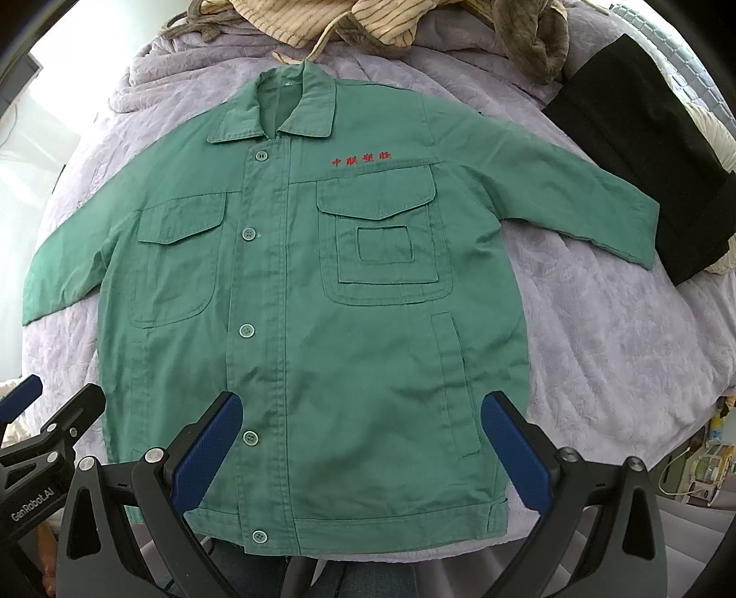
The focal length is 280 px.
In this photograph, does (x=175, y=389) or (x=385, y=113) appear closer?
(x=175, y=389)

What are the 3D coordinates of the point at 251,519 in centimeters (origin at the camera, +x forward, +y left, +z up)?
(21.0, 11.4, -20.6)

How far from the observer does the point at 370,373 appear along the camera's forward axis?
0.259m

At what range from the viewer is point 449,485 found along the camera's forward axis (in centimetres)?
22.4

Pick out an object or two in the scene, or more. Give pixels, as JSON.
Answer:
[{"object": "black folded garment", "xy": [644, 152]}]

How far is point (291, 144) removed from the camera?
0.318 m

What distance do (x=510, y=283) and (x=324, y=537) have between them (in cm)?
31.9

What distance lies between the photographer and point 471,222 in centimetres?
28.7

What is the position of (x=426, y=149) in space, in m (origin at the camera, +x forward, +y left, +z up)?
(0.314, -0.076, 0.206)

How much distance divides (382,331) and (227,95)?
1.603 ft

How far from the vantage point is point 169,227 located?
0.286 metres

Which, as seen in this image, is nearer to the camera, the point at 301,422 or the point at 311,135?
the point at 301,422

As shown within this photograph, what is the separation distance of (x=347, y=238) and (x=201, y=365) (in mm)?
203

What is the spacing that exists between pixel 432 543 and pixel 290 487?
151 mm

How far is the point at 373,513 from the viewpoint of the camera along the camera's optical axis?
218 millimetres

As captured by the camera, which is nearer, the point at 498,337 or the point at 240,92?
the point at 498,337

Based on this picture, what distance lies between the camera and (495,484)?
0.726 feet

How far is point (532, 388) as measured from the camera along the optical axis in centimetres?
25.8
